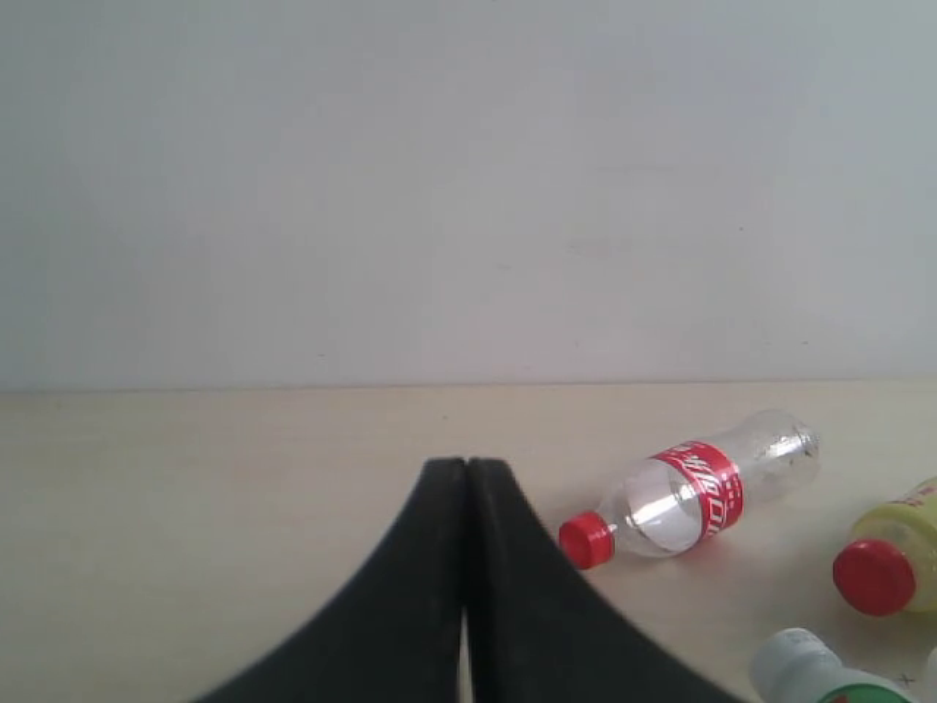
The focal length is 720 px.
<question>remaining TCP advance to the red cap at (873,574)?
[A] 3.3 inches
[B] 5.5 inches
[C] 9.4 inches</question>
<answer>[C] 9.4 inches</answer>
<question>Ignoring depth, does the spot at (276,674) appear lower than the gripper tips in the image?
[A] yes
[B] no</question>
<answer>[A] yes</answer>
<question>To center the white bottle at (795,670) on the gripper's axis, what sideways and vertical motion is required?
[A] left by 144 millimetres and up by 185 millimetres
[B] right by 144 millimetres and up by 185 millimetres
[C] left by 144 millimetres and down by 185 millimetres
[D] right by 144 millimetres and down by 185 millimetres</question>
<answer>[D] right by 144 millimetres and down by 185 millimetres</answer>
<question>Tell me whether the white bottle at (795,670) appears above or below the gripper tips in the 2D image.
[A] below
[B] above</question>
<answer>[A] below</answer>
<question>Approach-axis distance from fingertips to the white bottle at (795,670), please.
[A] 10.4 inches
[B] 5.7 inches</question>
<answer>[B] 5.7 inches</answer>
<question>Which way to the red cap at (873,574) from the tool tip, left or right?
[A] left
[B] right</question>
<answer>[B] right</answer>
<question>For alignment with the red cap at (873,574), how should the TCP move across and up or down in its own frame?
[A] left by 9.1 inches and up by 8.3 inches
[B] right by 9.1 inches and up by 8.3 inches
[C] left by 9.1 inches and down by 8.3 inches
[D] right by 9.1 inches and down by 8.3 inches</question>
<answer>[D] right by 9.1 inches and down by 8.3 inches</answer>
